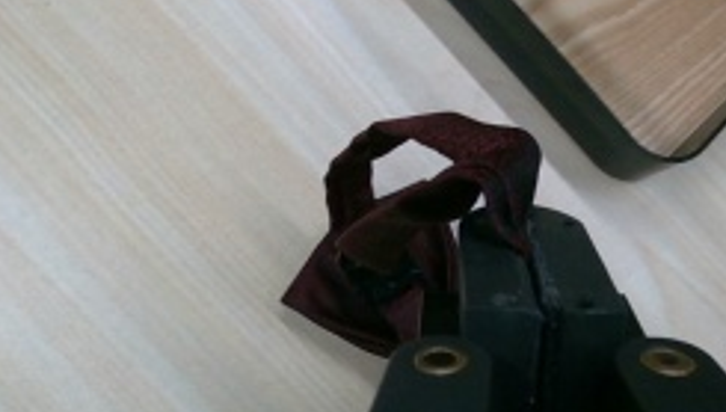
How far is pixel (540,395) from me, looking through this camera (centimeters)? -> Looks like 7.9 cm.
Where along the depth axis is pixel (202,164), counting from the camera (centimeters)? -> Close to 21.8 cm.
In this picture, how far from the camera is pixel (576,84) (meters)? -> Close to 0.210 m.
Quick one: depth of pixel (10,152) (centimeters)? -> Approximately 21.4 cm.
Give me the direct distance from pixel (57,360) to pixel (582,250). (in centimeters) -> Estimated: 16.8 cm.
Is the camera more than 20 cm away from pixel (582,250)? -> No
